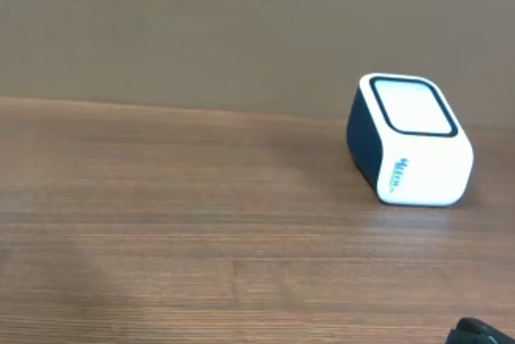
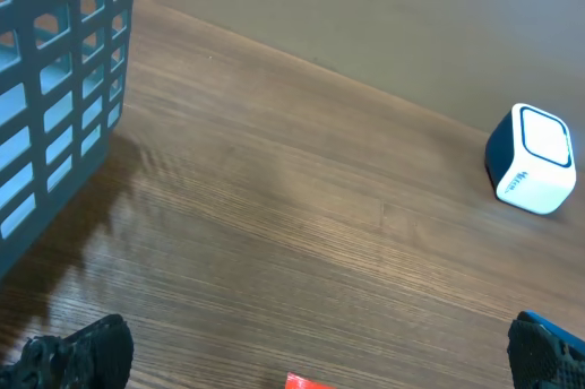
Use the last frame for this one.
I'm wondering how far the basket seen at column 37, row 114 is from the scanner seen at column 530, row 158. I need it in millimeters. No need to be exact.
Around 470 mm, point to point.

